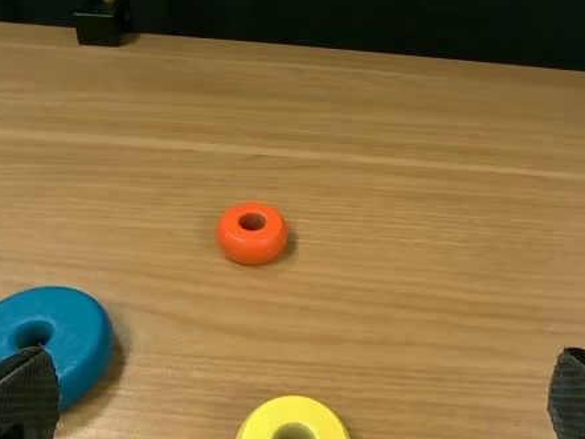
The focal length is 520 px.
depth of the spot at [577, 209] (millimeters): 385
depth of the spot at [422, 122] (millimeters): 474
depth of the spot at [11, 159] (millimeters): 386
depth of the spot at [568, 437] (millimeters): 89
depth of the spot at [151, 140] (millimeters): 418
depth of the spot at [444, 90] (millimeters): 533
